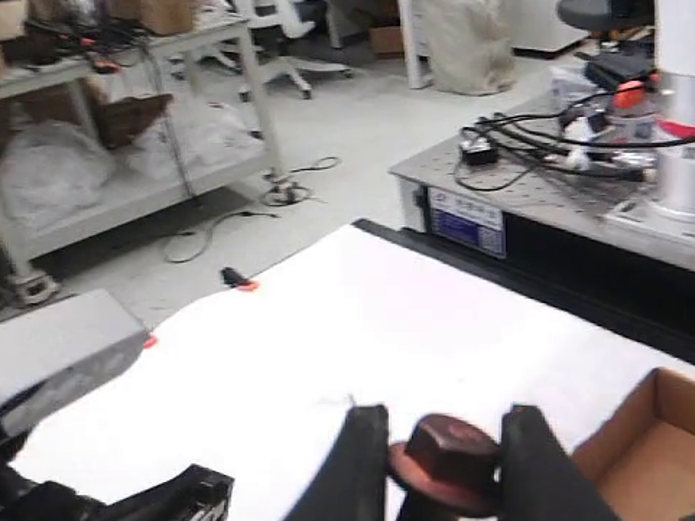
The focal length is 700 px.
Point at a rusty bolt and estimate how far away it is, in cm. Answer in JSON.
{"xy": [450, 461], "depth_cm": 9.8}
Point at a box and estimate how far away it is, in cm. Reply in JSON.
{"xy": [681, 448], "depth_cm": 56.0}
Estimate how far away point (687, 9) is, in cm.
63.3
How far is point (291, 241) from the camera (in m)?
2.50
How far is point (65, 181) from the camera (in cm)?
244.2
